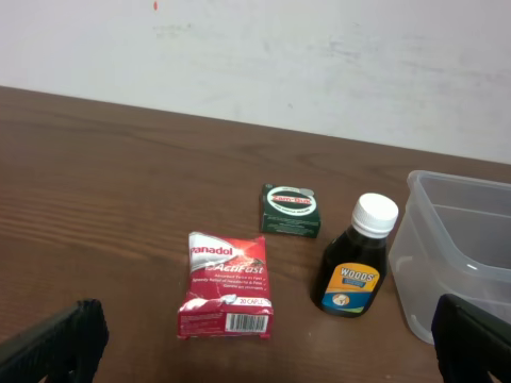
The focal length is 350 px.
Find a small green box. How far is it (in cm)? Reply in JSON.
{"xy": [291, 214], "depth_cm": 36.8}
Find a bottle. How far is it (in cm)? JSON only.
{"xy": [351, 272], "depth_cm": 26.6}
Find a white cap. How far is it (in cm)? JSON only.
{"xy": [376, 212], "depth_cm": 23.9}
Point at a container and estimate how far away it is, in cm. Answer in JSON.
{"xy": [482, 227], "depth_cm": 35.1}
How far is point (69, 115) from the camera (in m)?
0.551
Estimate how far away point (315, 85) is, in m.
0.564
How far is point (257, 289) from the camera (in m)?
0.262
